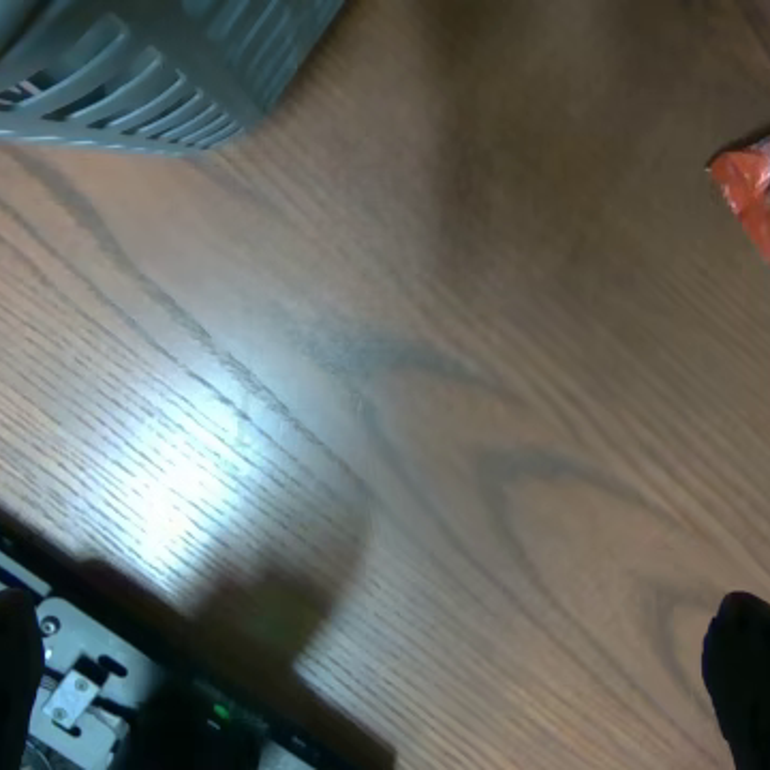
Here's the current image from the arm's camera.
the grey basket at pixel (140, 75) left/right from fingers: 4.7 cm to the left.
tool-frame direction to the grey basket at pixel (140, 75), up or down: Up.
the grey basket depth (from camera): 14.3 cm.
